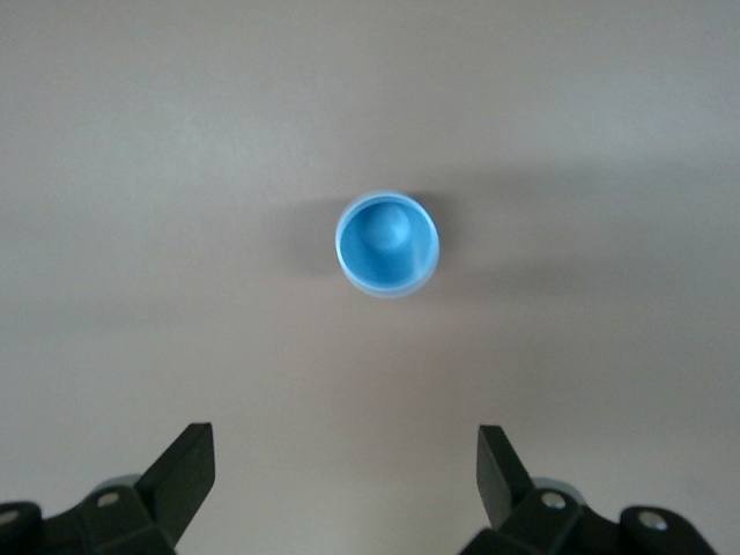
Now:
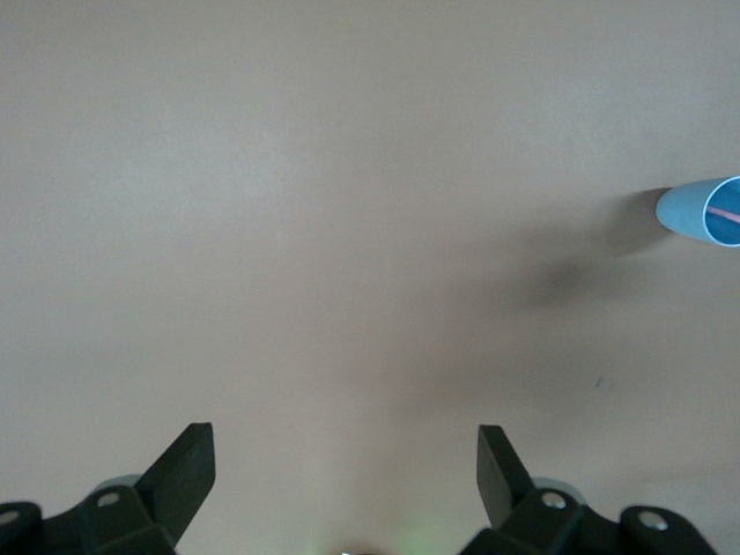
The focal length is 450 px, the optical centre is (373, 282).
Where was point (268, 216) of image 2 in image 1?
[309, 265]
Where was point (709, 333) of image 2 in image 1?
out of view
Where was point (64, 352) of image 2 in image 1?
[38, 410]
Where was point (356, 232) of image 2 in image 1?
[420, 293]
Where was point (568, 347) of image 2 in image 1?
[664, 447]
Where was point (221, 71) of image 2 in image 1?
[261, 72]
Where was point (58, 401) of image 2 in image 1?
[28, 467]
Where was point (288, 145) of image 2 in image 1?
[342, 176]
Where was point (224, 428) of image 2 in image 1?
[233, 511]
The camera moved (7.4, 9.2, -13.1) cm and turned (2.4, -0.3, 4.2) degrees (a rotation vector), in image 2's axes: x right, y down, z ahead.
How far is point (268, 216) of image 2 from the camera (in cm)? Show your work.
In image 1: (309, 265)
Lens distortion: small
Corrected for the turn = (309, 265) rotated by (-2.4, 0.3, -4.2) degrees = (311, 288)
Parallax in y = 288 - 216 = 72 px
Pixels from centre = 288 - 282 = 6 px
Depth = (focal length · move down - pixels from centre · move ahead) / parallax = (450 · 9.2 - 6 · (-13.1)) / 72 = (4140 - (-78.6)) / 72 = 4218.6 / 72 = 58.6 cm
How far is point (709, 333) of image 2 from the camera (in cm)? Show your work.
In image 1: out of view, so can't triangulate
Depth ≈ 62.1 cm
